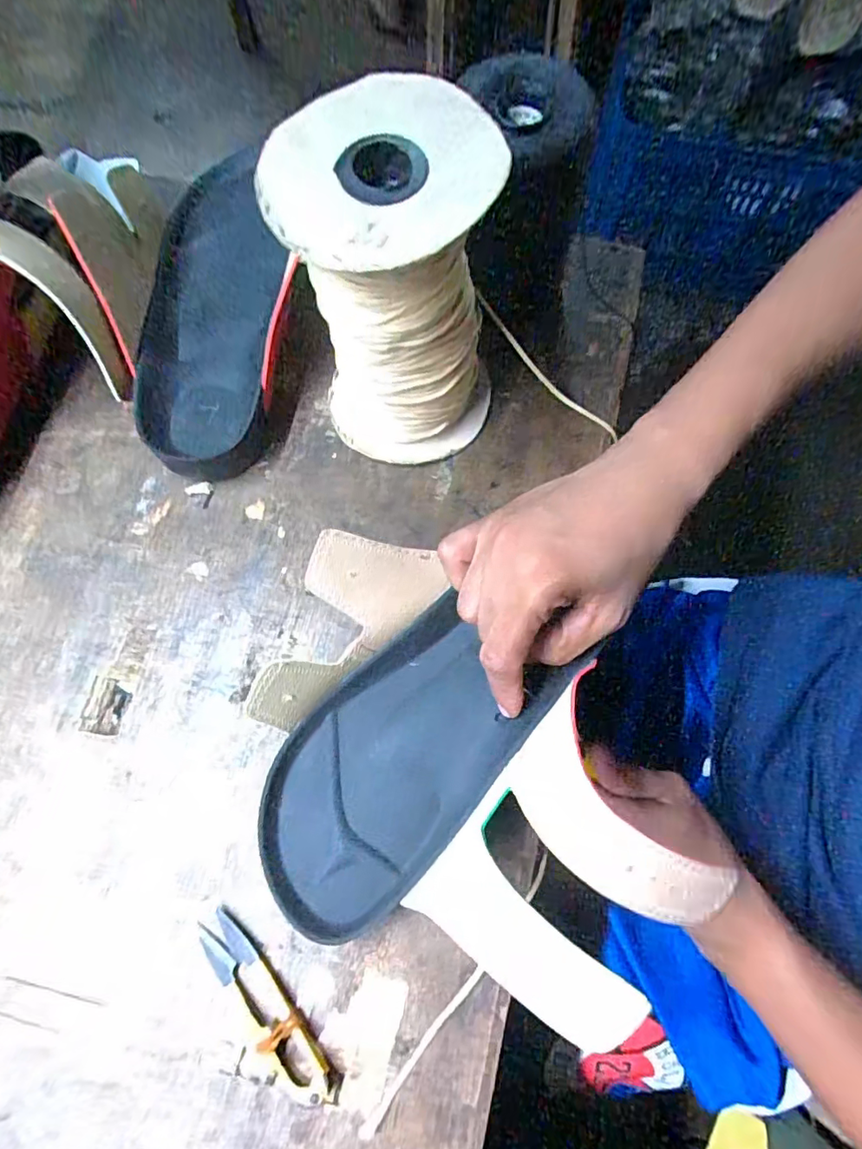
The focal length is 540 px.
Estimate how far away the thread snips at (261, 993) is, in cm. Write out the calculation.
Edges: (216, 908), (329, 1104)
Real size ≈ 11.3 cm
Apparent size = √((329 - 216)² + (1104 - 908)²) = 226 px
Distance from the camera = focal length × real size / apparent size = 540 × 11.3 / 226 = 27.0 cm
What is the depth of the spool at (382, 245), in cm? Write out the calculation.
Edges: (352, 84), (474, 441)
Real size ≈ 20.1 cm
Apparent size = √((474 - 352)² + (441 - 84)²) = 377 px
Distance from the camera = focal length × real size / apparent size = 540 × 20.1 / 377 = 28.8 cm
